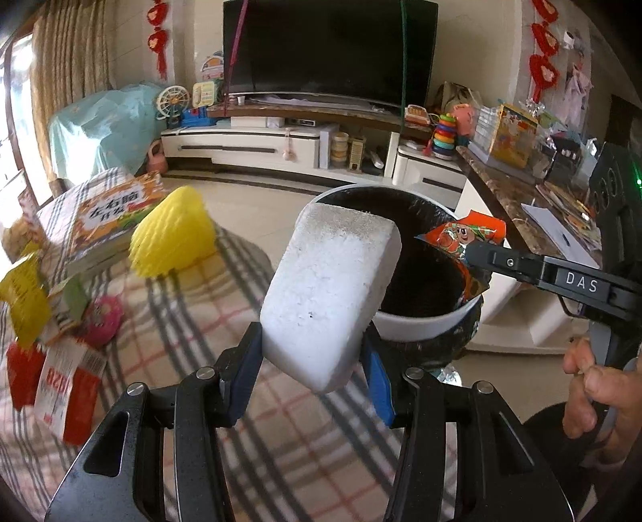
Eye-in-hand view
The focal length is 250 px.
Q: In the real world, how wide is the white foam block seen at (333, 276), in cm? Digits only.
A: 4.8
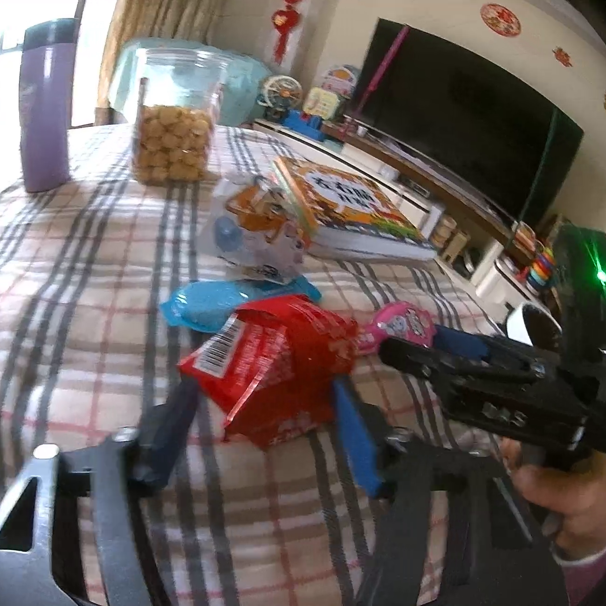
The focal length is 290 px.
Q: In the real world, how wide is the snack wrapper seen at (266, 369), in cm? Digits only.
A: 7.4
